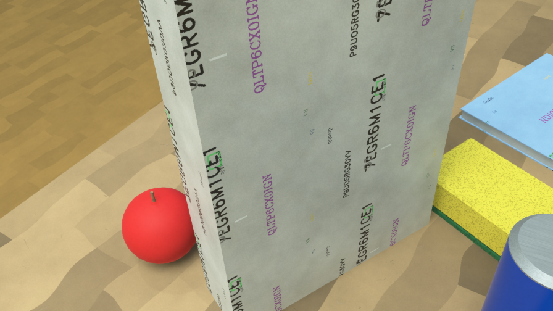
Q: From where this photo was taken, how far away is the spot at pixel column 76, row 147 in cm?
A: 178.5 centimeters
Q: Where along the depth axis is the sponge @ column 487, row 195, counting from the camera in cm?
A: 44.3 centimeters
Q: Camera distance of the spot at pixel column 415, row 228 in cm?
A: 46.1 centimeters
